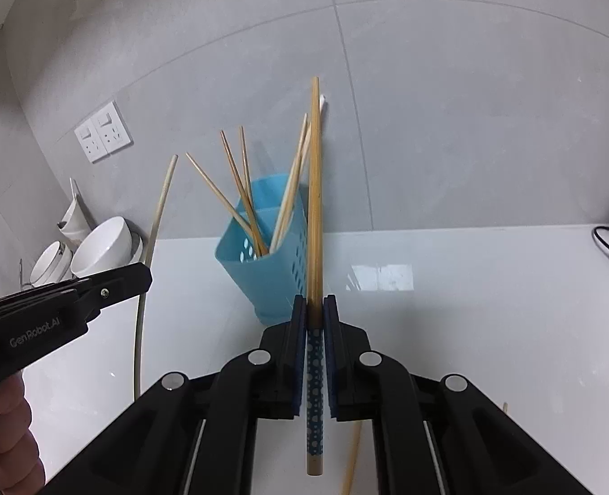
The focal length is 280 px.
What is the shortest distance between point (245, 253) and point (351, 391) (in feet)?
0.973

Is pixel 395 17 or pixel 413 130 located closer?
pixel 395 17

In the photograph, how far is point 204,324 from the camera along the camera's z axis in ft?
1.273

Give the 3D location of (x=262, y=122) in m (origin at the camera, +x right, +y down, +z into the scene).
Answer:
(-0.057, -0.165, 0.338)

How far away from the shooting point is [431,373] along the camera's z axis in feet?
0.852

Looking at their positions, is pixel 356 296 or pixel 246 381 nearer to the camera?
pixel 246 381

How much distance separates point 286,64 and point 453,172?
0.258 meters

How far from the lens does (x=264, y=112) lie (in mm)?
327

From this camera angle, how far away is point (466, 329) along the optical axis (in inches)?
11.04

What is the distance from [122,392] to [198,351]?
0.163 metres

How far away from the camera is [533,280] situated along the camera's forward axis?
28.6 cm

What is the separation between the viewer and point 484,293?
0.998 ft

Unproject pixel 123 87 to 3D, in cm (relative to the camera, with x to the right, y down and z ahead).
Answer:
(-29.8, -25.3, 32.0)

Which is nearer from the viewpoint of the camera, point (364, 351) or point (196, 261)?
point (364, 351)

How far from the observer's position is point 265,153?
1.222 feet

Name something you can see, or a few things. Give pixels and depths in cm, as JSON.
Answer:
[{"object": "dotted-handle chopstick", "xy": [316, 196], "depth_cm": 14.6}]

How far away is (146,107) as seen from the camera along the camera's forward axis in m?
0.344

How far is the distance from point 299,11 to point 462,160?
10.84 inches
